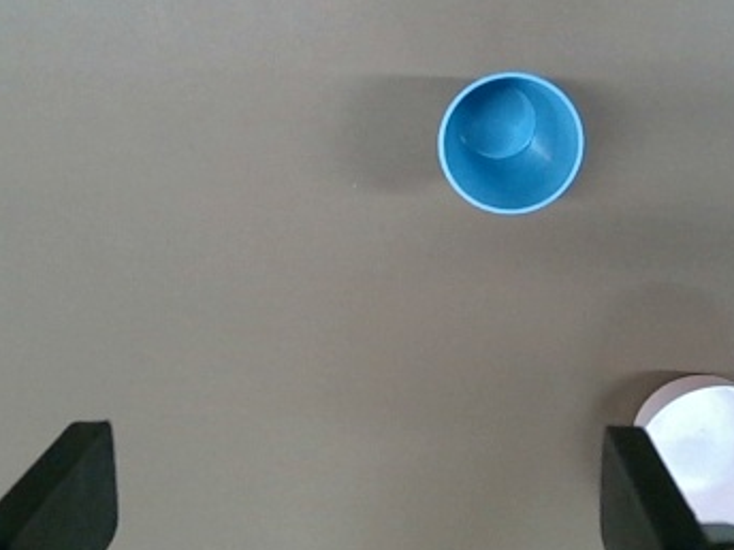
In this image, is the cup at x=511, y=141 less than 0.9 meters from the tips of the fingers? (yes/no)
Yes.
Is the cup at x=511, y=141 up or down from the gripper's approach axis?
Up.
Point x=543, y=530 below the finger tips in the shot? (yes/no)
Yes.
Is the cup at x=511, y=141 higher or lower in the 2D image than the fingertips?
Higher.
